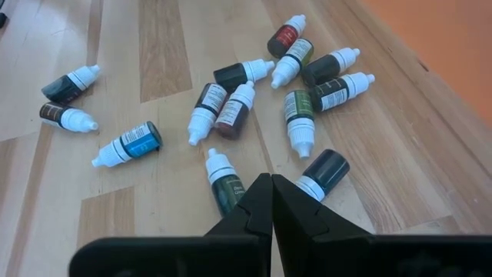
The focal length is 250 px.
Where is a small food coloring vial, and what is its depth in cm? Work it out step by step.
Pixel: (227, 188)
Edges: (210, 184), (236, 175)
Size in pixels = sqrt((236 - 210)^2 + (184 - 175)^2) = 28 px
Physical size: about 1.7 cm
Depth = focal length * physical size / size in pixels = 250 * 1.7 / 28 = 15.2 cm
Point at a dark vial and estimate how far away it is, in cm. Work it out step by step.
Pixel: (328, 168)
Edges: (312, 163), (335, 185)
Size in pixels = sqrt((335 - 312)^2 + (185 - 163)^2) = 32 px
Physical size: about 1.8 cm
Depth = focal length * physical size / size in pixels = 250 * 1.8 / 32 = 14.1 cm
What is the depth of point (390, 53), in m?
0.20
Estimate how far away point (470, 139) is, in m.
0.16
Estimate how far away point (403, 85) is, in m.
0.19
